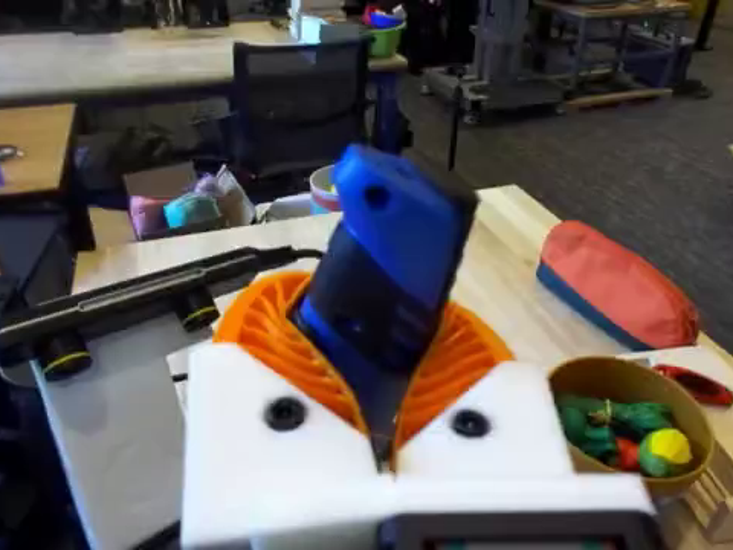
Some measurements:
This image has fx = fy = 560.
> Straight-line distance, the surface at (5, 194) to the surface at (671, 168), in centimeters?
360.7
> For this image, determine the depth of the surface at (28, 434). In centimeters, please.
30.0
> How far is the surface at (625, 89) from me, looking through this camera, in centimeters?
472.3
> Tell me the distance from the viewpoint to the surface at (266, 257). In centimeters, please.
32.7
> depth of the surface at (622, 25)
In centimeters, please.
450.4
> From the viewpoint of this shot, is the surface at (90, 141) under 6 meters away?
Yes.
